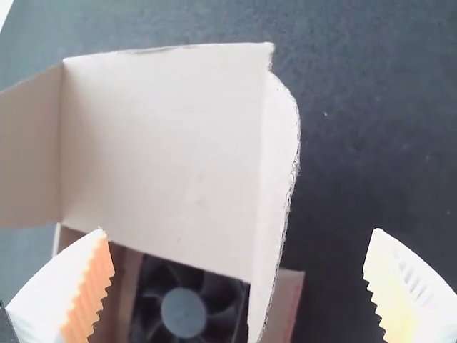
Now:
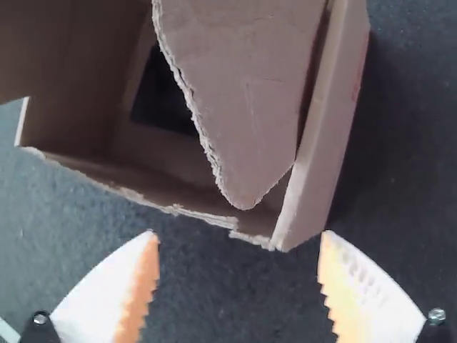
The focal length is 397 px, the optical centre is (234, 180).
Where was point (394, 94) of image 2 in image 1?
[322, 323]
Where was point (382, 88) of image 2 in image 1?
[312, 320]
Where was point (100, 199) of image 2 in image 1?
out of view
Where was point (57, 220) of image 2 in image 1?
out of view
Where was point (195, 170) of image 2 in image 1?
out of view
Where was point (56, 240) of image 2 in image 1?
out of view
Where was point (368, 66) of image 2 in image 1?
[302, 302]
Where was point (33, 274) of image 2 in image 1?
out of view
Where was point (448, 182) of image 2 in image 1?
out of view
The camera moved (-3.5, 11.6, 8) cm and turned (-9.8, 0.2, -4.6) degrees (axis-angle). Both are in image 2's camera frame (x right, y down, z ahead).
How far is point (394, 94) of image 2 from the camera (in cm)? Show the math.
Same point in image 1: (322, 323)
Lens distortion: too large to triangulate
Depth by eye ≈ 20.9 cm
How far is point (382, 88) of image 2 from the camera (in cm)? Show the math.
Same point in image 1: (312, 320)
Lens distortion: too large to triangulate
Depth by eye ≈ 21.2 cm
